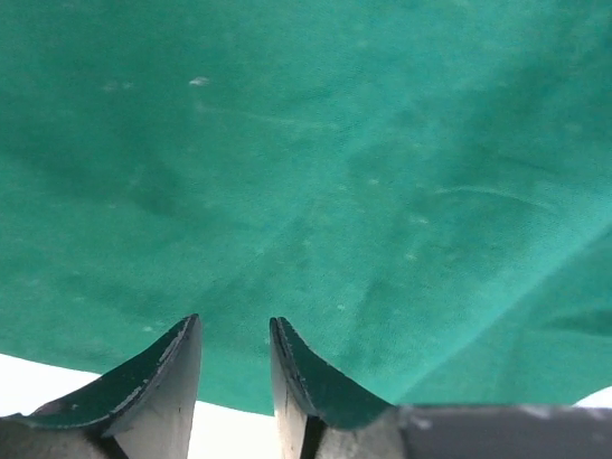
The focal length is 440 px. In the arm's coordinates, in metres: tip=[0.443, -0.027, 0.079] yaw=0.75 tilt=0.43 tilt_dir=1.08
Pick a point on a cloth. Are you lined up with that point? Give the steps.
Cloth: at (254, 146)
Where the gripper would land: (190, 232)
Gap right in the picture ≈ 0.028 m
Gap up in the picture ≈ 0.036 m
Picture right, in the arm's axes = (cos(yaw), sin(yaw)) = (cos(0.75), sin(0.75)) = (0.732, 0.682)
Picture up, in the arm's axes = (-sin(yaw), cos(yaw)) = (-0.682, 0.732)
Move = gap right × picture right + gap up × picture up = 0.028 × (0.732, 0.682) + 0.036 × (-0.682, 0.732) = (-0.004, 0.045) m
Target = tip + move = (0.443, -0.027) + (-0.004, 0.045) = (0.439, 0.018) m
Length of the move = √((-0.004)² + 0.045²) = 0.045 m
Lined up (within 0.02 m)? 0.045 ≥ 0.02, so no
